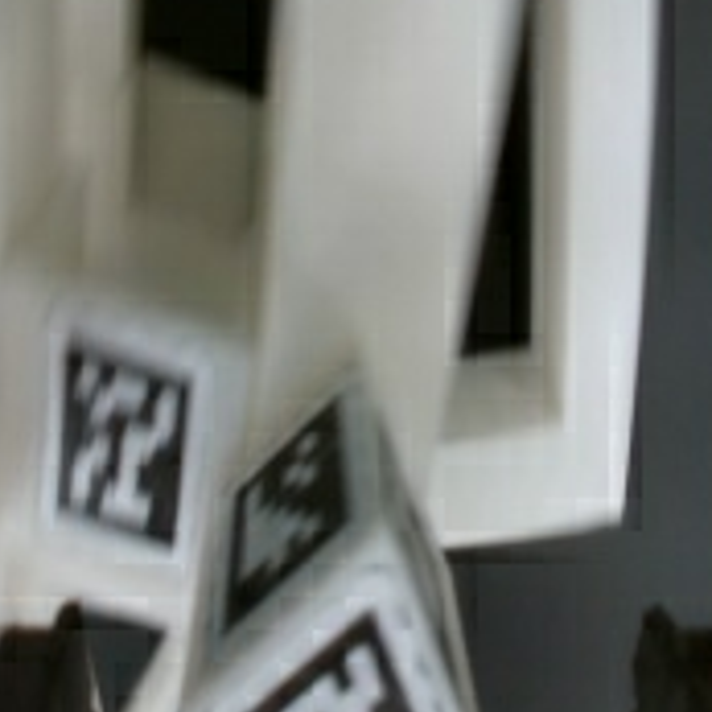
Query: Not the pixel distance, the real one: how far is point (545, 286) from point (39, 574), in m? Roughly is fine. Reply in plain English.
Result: A string stretched from point (545, 286) to point (39, 574) would measure 0.15 metres.
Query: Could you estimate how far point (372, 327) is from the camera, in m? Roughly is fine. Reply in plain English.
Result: The estimated depth of point (372, 327) from the camera is 0.10 metres.
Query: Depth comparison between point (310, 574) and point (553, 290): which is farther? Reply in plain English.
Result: Comparing point (553, 290) and point (310, 574), the more distant object is point (553, 290).
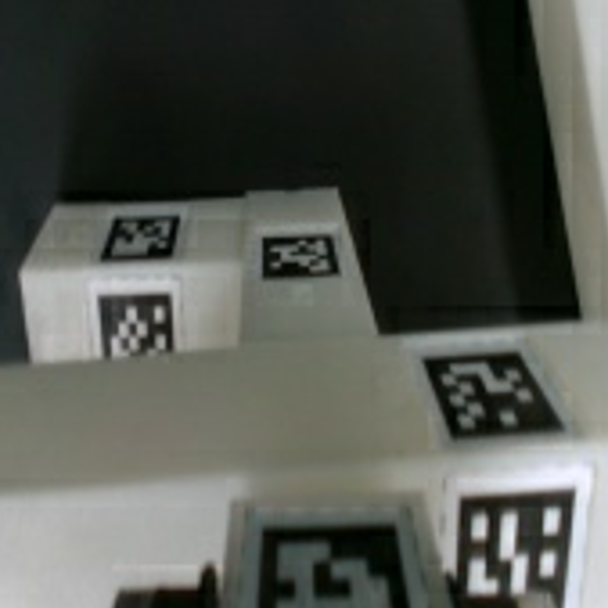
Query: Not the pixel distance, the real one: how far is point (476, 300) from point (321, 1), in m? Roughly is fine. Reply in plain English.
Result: A string stretched from point (476, 300) to point (321, 1) would measure 0.08 metres.
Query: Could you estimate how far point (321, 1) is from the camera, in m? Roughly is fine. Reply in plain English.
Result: The estimated depth of point (321, 1) from the camera is 0.17 metres.
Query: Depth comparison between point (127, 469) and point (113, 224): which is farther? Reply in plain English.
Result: Comparing point (113, 224) and point (127, 469), the more distant object is point (113, 224).
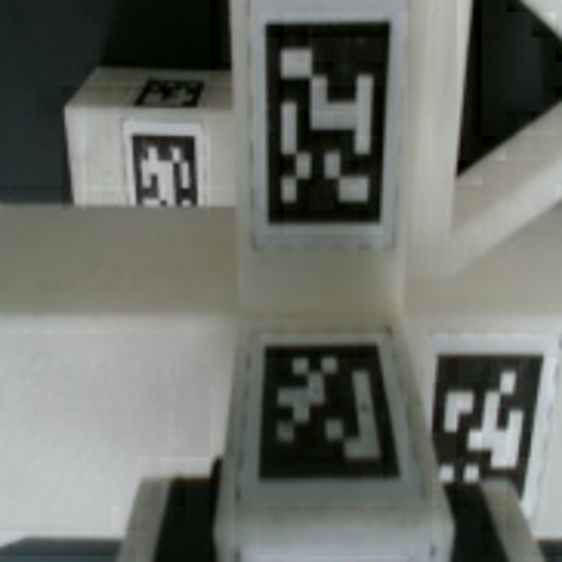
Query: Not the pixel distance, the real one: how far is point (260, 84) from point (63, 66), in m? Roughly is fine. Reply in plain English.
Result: A string stretched from point (260, 84) to point (63, 66) would measure 0.13 metres.
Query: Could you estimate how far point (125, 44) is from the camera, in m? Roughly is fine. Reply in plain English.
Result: The estimated depth of point (125, 44) from the camera is 0.18 metres.
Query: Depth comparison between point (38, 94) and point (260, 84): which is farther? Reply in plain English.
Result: Comparing point (260, 84) and point (38, 94), the more distant object is point (38, 94).
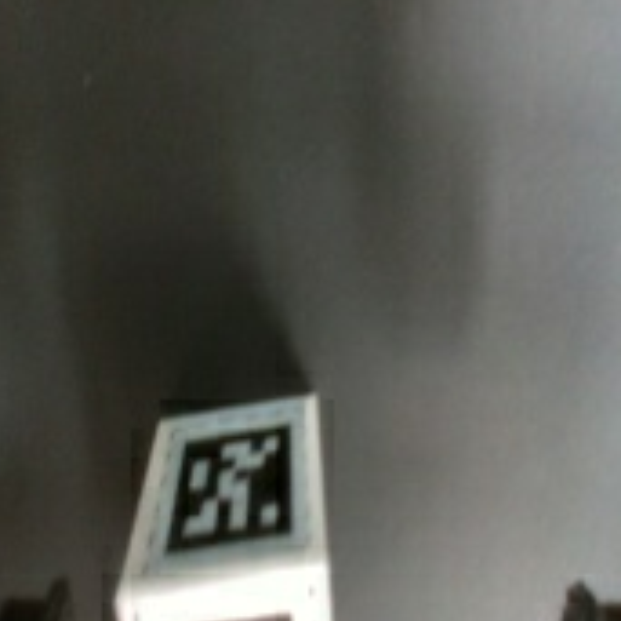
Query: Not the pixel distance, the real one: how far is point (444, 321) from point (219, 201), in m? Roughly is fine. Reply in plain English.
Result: A string stretched from point (444, 321) to point (219, 201) would measure 0.04 metres.
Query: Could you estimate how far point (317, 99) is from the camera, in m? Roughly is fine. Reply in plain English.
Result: The estimated depth of point (317, 99) from the camera is 0.10 metres.
